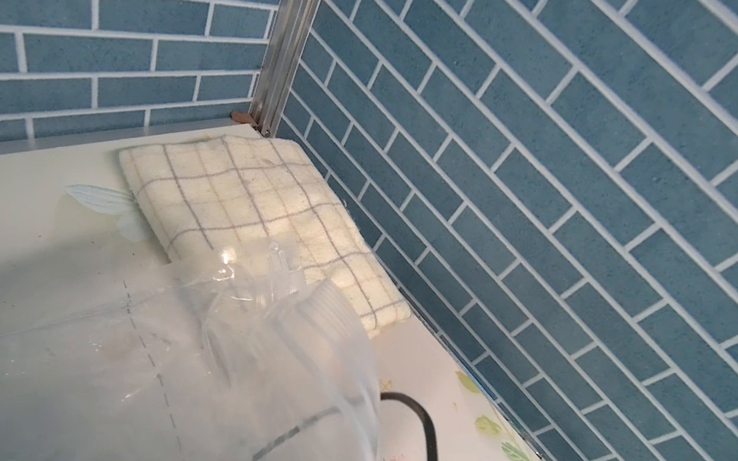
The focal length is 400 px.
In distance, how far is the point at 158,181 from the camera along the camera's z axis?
0.402 meters

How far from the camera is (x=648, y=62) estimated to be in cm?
36.8

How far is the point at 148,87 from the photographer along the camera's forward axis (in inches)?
19.31

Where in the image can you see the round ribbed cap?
(334,311)

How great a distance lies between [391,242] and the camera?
58.2cm

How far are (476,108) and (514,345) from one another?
276 millimetres

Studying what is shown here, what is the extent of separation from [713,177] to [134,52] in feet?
1.854

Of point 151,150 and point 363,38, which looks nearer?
point 151,150

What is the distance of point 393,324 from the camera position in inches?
17.26

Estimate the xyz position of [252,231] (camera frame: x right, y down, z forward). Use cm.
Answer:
(-11.8, 0.5, 40.9)

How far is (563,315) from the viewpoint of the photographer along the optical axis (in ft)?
1.515

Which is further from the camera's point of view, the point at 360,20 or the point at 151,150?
the point at 360,20

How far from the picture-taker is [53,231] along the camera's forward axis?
0.356 meters

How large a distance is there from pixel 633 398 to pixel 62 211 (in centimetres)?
62.2

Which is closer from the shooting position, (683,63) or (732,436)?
(683,63)

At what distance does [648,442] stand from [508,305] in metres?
0.217

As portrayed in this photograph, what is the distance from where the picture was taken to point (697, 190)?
0.365 metres

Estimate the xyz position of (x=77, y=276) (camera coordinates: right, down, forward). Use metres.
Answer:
(-0.250, 0.038, 0.341)
